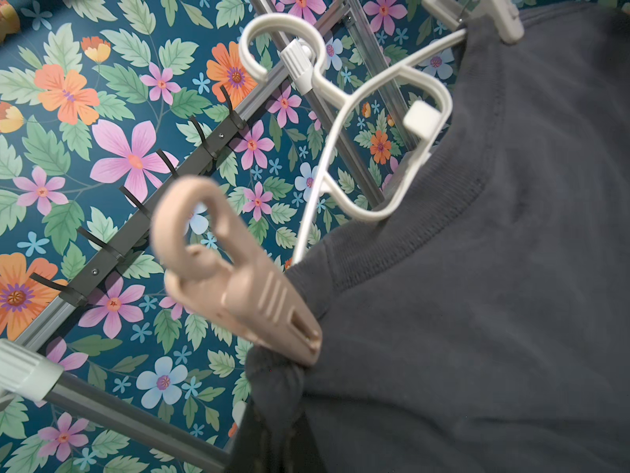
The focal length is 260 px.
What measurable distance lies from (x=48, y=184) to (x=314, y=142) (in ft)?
1.687

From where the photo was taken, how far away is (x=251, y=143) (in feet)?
1.796

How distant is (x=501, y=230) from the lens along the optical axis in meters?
0.126

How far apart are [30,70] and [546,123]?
57.3 cm

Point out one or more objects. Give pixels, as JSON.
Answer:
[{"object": "tan clothespin", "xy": [240, 295]}]

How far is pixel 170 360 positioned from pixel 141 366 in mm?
47

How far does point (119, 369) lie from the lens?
41.0cm

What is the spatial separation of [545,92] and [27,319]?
60.8cm

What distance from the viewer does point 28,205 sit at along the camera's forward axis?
0.328 meters

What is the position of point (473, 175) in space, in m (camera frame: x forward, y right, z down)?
(0.131, 0.070, -0.026)

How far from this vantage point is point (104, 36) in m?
0.369

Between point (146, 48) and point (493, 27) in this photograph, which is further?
point (146, 48)

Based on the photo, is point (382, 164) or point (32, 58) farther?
point (382, 164)

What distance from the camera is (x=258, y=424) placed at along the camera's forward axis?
2.66 inches

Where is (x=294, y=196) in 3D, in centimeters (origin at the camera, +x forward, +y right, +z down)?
(62.4, -5.3, -8.9)

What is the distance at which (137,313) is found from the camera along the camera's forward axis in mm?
423

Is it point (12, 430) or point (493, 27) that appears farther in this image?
point (12, 430)

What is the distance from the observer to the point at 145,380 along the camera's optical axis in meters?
0.435
